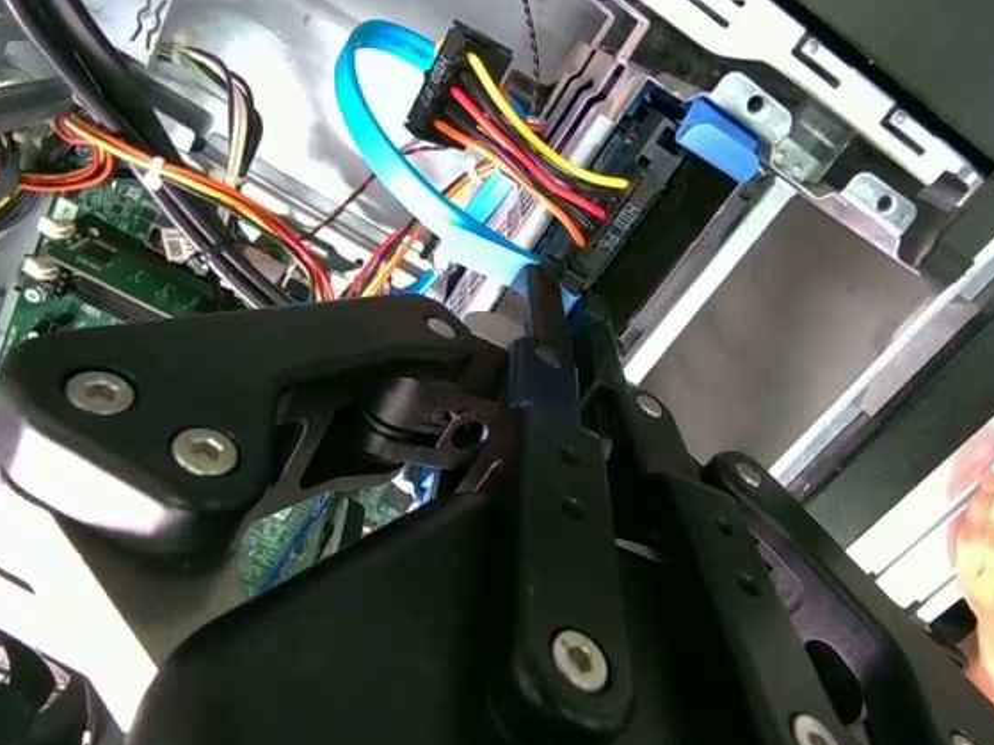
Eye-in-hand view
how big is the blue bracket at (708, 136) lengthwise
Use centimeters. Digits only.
1.7
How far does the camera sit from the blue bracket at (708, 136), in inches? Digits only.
5.3
